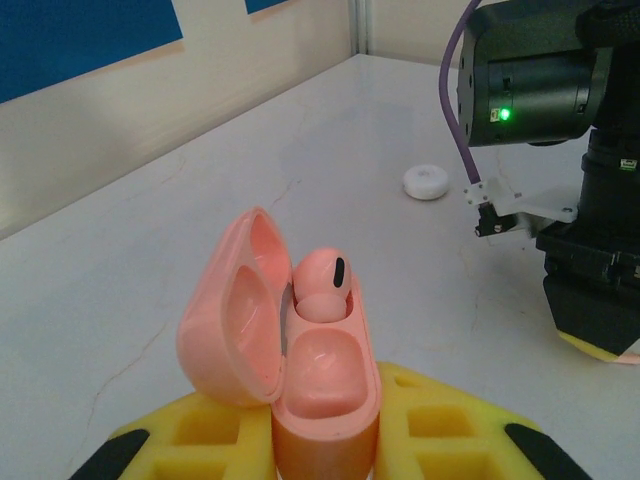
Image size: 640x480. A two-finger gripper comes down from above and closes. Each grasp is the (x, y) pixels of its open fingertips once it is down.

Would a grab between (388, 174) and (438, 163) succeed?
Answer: No

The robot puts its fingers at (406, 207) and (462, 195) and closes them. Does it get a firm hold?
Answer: No

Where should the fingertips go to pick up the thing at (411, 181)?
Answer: [[393, 186], [459, 188]]

